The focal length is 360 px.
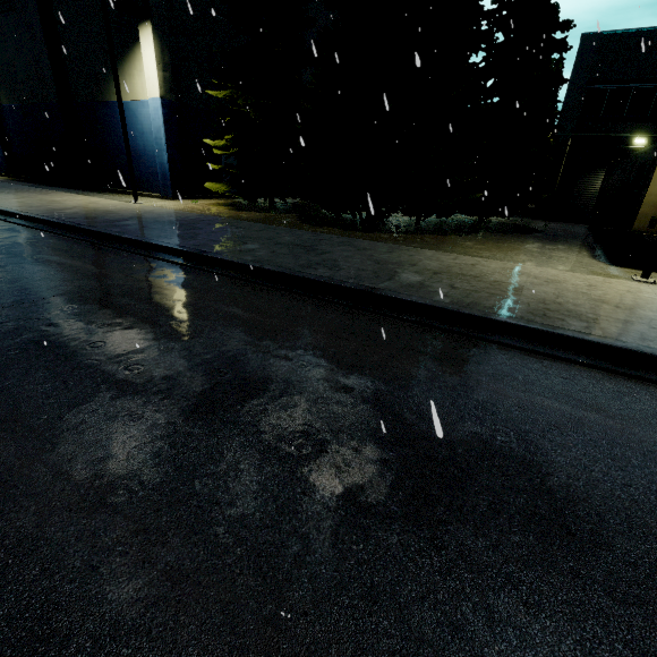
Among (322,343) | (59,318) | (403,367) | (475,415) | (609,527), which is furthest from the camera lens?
(59,318)

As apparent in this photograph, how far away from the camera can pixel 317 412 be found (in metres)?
3.98

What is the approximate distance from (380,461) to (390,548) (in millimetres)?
861

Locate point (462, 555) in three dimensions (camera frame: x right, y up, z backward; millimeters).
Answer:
(965, -1630, -2524)

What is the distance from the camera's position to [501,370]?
16.6ft

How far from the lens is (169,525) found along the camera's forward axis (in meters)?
2.66

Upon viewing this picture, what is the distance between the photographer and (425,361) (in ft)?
17.1

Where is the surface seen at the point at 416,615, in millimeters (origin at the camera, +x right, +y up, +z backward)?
(542, -1766, -2158)

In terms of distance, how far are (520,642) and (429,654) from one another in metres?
0.56

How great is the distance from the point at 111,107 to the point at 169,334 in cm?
2479

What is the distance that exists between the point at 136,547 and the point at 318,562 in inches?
49.8

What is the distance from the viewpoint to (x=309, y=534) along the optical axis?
2.63m

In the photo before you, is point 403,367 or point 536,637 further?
point 403,367

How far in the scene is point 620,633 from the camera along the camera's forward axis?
6.90 ft

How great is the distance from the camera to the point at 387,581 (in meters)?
2.34

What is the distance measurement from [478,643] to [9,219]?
17.9 metres

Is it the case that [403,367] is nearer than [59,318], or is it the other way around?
[403,367]

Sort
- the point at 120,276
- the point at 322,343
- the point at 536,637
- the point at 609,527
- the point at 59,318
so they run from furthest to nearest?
the point at 120,276, the point at 59,318, the point at 322,343, the point at 609,527, the point at 536,637

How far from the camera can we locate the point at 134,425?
3.66 metres

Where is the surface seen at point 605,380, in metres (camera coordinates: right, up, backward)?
(3.89, -0.73, -4.97)

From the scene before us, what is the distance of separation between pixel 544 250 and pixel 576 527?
1329 cm

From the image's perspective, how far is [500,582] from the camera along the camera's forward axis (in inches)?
92.9

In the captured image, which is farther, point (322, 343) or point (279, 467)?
point (322, 343)
